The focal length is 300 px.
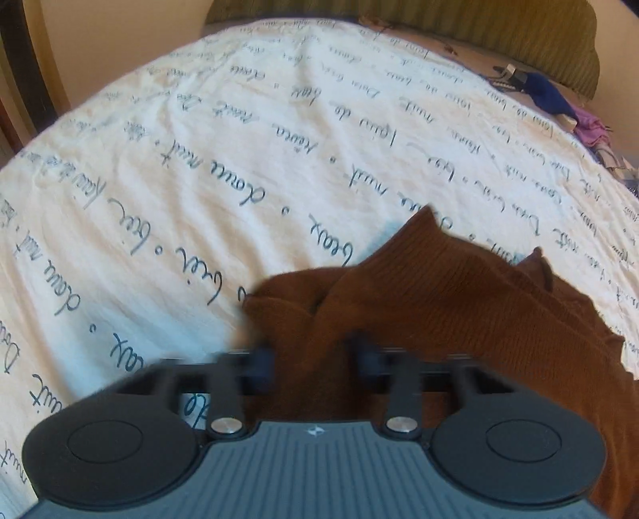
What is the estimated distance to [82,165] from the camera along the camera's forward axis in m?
0.182

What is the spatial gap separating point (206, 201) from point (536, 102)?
88.7 cm

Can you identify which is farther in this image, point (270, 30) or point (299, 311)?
point (270, 30)

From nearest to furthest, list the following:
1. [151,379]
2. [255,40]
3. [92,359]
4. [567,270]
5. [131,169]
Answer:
[151,379]
[92,359]
[131,169]
[567,270]
[255,40]

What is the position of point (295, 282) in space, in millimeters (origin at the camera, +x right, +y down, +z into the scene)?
(-10, 7, 150)

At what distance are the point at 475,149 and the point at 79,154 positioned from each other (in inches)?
15.44

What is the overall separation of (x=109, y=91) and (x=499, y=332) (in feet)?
1.633

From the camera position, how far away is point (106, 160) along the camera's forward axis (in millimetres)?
188

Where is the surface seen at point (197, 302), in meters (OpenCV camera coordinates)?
(-0.065, 0.019, 0.155)

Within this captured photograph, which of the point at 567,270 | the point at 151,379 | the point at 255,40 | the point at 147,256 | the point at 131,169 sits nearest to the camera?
the point at 151,379

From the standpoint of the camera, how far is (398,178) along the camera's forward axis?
8.95 inches

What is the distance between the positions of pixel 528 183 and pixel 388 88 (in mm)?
192

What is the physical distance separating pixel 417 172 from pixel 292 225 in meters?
0.125

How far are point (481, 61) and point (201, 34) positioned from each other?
2.726ft

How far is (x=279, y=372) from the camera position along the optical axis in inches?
4.57

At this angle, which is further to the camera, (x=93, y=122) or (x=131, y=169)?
(x=93, y=122)

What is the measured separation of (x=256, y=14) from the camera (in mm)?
554

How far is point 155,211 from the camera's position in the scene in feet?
0.575

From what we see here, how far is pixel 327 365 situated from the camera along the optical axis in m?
0.120

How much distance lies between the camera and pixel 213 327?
5.95 inches

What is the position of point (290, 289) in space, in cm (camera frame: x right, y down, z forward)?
(-1.2, 1.1, 14.6)

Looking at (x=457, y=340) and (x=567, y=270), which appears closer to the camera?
(x=457, y=340)

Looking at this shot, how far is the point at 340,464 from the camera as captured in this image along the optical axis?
4.8cm
